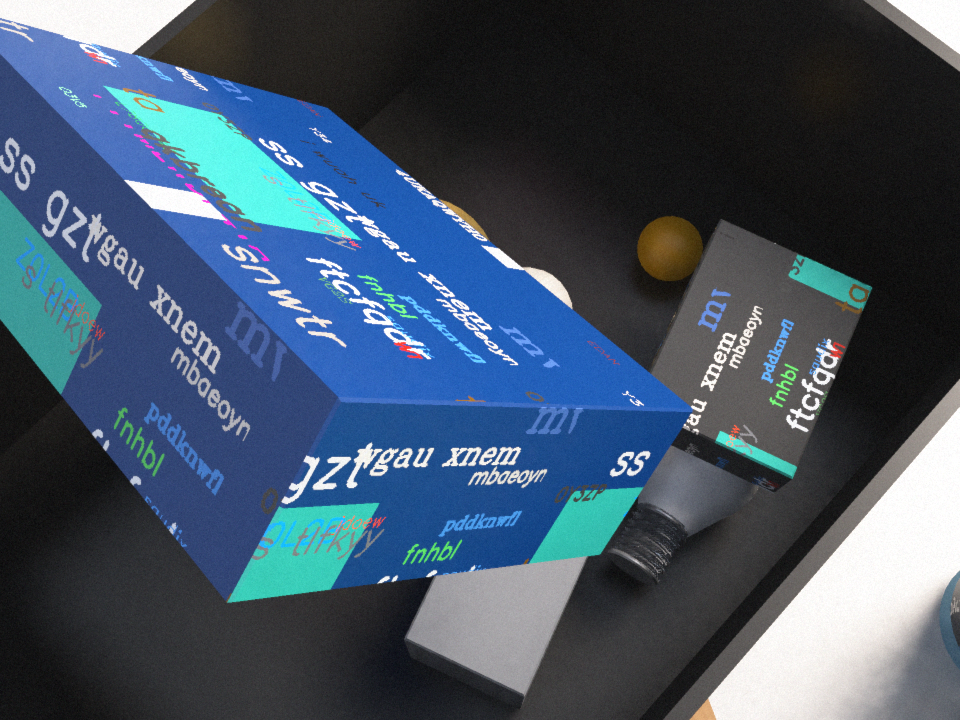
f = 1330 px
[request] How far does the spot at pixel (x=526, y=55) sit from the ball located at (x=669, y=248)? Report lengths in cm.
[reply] 13.9 centimetres
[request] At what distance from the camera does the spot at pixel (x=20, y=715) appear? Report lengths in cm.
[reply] 45.1 centimetres
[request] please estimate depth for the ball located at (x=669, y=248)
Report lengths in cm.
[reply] 60.9 centimetres
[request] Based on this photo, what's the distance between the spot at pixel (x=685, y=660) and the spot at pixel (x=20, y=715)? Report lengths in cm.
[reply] 27.5 centimetres
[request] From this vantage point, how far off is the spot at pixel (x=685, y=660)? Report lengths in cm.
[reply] 57.6 centimetres
